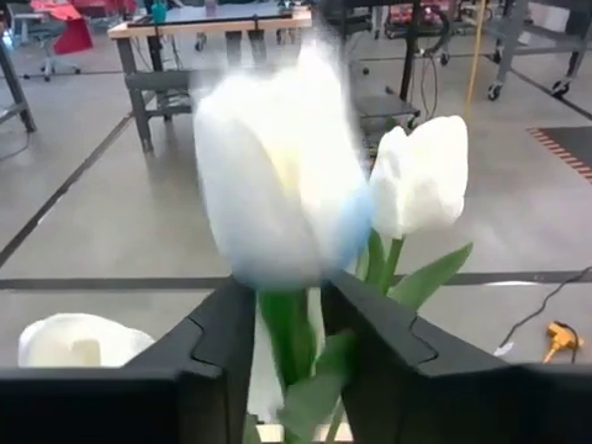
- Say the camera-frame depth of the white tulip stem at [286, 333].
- 9.6 cm
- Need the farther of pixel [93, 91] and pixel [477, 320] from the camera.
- Pixel [93, 91]
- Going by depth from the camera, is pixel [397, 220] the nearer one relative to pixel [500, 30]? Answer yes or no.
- Yes
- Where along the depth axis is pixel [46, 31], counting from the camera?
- 442.9 cm
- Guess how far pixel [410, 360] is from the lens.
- 6.3 cm
